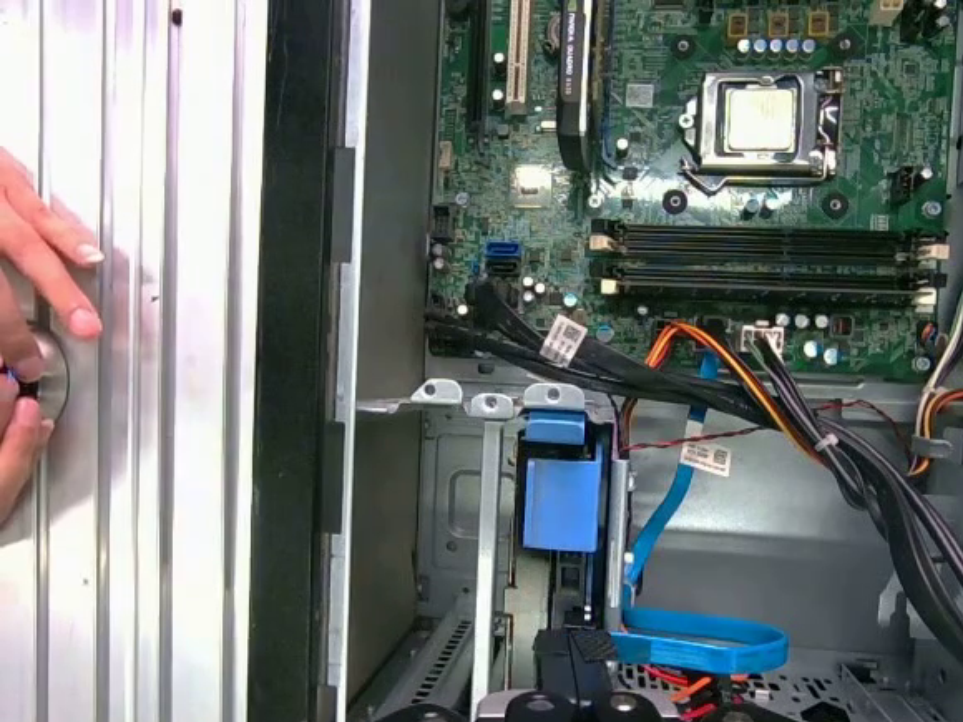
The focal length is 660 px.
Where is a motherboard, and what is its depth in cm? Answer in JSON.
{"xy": [724, 166], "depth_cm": 31.4}
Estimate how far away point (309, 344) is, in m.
0.18
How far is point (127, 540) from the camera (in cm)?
38.1
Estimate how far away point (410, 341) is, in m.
0.31
